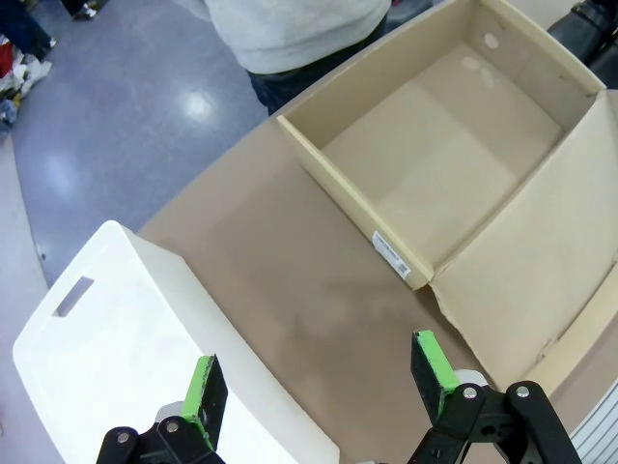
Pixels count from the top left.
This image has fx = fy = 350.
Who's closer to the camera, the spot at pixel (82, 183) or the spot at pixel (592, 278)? The spot at pixel (592, 278).
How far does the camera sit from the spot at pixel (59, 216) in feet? 5.7 ft.
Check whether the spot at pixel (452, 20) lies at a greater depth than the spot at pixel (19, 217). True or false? False.
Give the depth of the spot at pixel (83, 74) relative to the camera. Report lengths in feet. 6.3 ft.
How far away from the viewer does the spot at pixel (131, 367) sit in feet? 1.3 ft.
